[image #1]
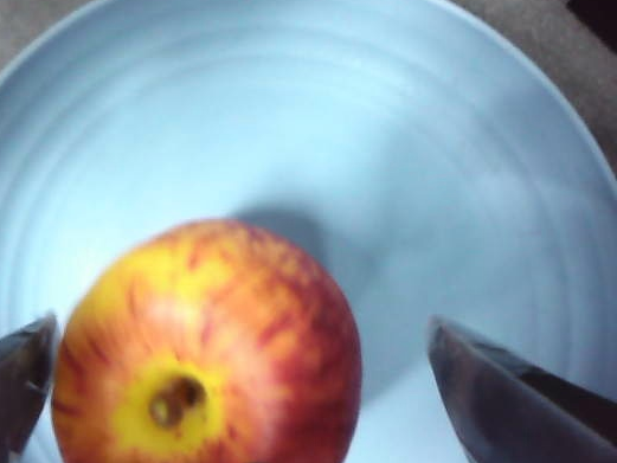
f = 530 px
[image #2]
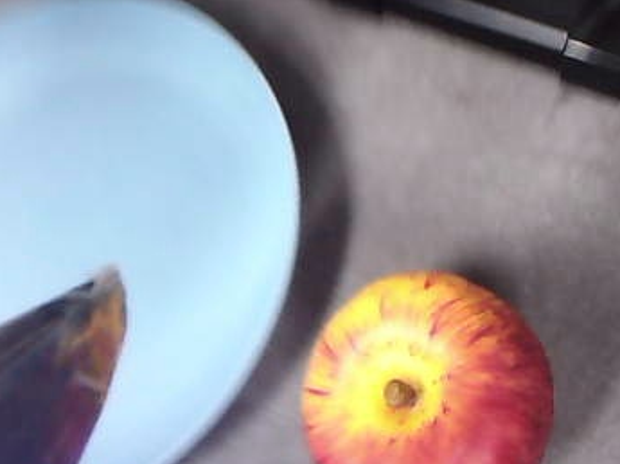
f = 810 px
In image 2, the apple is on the right.
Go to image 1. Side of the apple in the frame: left.
